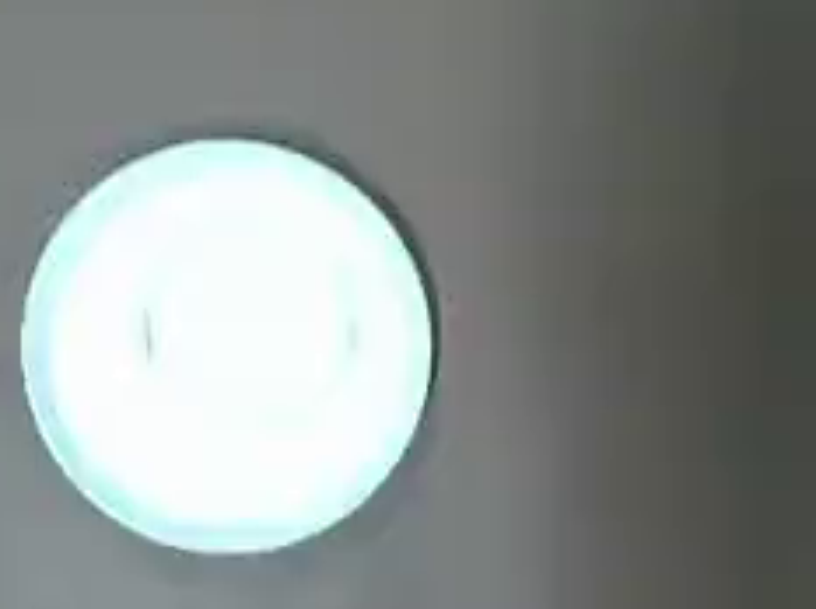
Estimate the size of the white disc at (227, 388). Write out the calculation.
Real size ≈ 18.7 cm
Opposite edges: (227, 141), (227, 551)
Apparent size = 551 − 141 = 410 px
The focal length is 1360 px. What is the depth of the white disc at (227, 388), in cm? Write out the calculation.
Distance = focal length × real size / apparent size = 1360 × 18.7 / 410 = 62.0 cm
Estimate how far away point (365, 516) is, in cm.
63.8
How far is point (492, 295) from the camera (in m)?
0.624
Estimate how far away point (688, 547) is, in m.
0.634
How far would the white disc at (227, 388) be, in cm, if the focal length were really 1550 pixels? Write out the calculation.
Distance = focal length × real size / apparent size = 1550 × 18.7 / 410 = 70.7 cm
